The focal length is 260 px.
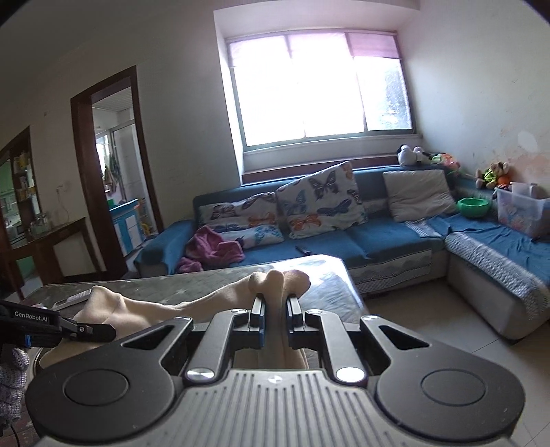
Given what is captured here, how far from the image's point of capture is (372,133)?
2569 millimetres

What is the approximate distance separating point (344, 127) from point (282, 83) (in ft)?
2.765

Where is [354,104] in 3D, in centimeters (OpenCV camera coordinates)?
(88.3, -149.3, 249.0)

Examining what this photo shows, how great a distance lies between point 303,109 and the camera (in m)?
2.533

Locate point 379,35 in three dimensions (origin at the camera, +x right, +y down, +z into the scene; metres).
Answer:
(1.225, -2.379, 2.105)

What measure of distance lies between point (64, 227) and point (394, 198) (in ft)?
9.723

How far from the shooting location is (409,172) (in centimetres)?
181.3

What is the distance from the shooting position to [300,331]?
0.097 m

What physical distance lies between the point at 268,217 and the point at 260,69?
5.750ft

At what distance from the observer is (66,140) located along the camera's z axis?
1804 mm

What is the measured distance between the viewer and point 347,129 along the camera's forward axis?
2.590 metres

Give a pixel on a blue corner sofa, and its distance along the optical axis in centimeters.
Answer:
(395,237), 148.8 centimeters

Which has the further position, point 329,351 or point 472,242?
point 472,242

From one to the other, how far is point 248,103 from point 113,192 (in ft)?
7.826

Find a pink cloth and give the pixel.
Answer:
(213, 245)

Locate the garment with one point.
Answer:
[164, 309]

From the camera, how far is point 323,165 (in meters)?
2.343

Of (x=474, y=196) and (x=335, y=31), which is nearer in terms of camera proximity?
(x=474, y=196)

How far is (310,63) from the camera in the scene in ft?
7.601

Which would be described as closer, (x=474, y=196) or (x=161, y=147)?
(x=474, y=196)

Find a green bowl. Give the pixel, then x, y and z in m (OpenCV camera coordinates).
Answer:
[474,207], at (1.392, -0.215, 1.373)
